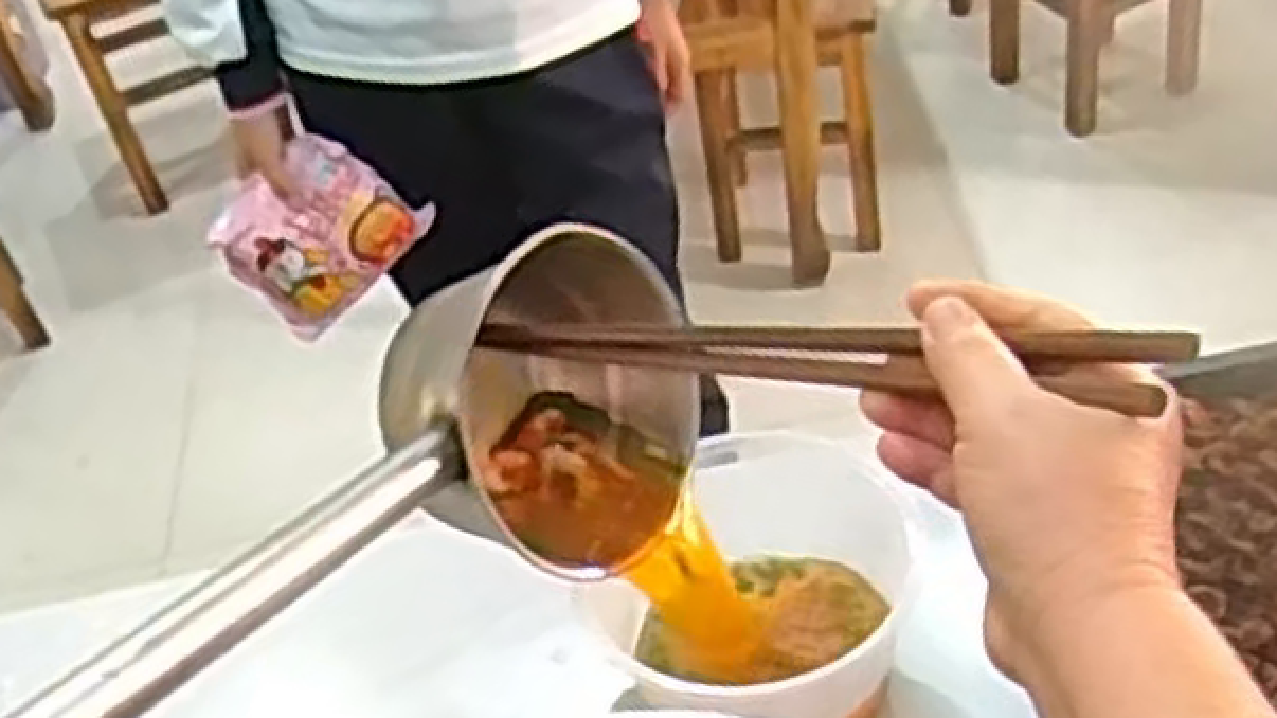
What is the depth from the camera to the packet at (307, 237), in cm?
138.1
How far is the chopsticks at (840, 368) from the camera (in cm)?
53.4
